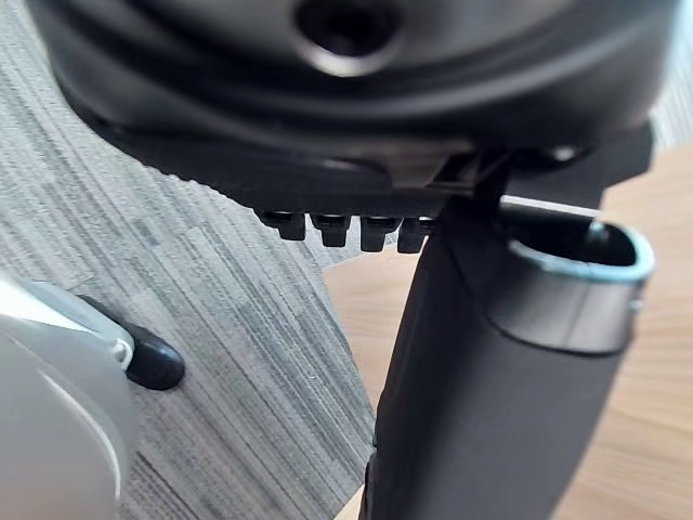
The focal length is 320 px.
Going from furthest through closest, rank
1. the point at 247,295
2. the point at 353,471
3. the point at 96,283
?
the point at 353,471 → the point at 247,295 → the point at 96,283

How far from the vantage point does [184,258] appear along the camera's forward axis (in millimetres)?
535

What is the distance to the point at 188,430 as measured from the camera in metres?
0.520

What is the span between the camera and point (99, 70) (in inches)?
1.65

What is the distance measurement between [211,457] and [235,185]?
23.89 inches

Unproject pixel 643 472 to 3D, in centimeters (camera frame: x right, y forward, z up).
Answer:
(21.6, 24.0, -15.0)

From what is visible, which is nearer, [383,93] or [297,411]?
[383,93]

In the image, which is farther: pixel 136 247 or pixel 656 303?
pixel 136 247

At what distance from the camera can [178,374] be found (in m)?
0.513

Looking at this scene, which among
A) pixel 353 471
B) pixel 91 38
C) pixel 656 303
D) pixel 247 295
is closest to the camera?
pixel 91 38

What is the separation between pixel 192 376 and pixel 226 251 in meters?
0.214

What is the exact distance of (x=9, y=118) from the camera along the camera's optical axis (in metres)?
0.435

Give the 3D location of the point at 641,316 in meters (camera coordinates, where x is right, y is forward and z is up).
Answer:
(0.183, 0.208, -0.027)

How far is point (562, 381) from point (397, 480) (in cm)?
3.6

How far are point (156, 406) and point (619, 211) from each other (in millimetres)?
614

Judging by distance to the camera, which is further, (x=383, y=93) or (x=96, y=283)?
(x=96, y=283)

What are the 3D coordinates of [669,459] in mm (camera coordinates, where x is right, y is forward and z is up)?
(219, 222, -130)

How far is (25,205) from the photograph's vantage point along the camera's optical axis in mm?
440

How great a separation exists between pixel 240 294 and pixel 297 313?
0.110m

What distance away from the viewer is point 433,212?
73 mm

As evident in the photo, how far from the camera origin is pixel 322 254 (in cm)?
65.7

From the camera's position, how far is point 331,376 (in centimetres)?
64.7

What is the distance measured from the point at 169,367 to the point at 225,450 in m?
0.172
